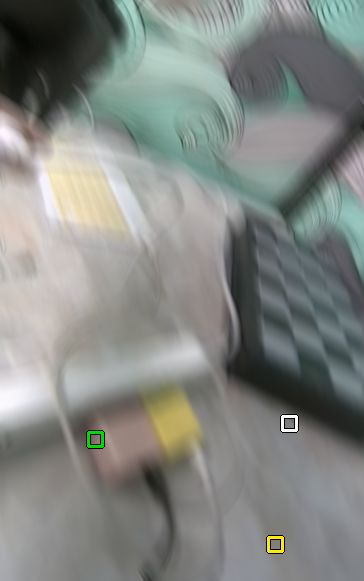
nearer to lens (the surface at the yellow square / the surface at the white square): the surface at the yellow square
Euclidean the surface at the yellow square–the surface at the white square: 115 mm
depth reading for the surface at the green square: 283 mm
